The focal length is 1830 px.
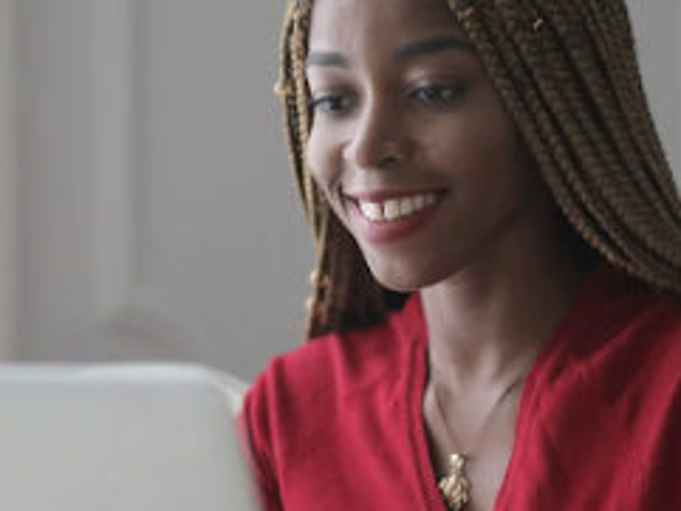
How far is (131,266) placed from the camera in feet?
8.48

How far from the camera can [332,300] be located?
1573 millimetres

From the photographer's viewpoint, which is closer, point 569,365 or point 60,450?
point 60,450

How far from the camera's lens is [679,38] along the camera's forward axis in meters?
2.49

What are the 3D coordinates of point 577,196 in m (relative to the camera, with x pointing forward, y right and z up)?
(1.34, 0.17, 0.04)

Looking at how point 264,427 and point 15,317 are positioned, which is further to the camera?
point 15,317

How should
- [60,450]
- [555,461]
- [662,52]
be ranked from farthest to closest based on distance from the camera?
1. [662,52]
2. [555,461]
3. [60,450]

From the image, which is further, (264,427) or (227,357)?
(227,357)

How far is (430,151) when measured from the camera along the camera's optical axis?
52.7 inches

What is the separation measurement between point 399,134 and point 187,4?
1.30m

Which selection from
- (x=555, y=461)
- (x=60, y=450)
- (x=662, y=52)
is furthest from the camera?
(x=662, y=52)

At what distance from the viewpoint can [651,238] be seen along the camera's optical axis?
4.38 feet

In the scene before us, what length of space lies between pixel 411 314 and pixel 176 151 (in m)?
1.11

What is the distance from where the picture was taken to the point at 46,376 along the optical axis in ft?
2.31

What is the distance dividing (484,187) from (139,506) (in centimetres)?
69

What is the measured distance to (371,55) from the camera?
4.39 ft

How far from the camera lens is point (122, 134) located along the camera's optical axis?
2581 mm

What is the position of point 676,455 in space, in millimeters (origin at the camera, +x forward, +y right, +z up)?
(1304, 235, -141)

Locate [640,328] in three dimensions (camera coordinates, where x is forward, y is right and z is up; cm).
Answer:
(136, 22, -5)

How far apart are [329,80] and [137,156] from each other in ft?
4.12

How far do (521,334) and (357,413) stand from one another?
15cm

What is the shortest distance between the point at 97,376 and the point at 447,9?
0.69 meters

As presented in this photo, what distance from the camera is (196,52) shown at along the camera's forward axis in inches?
101
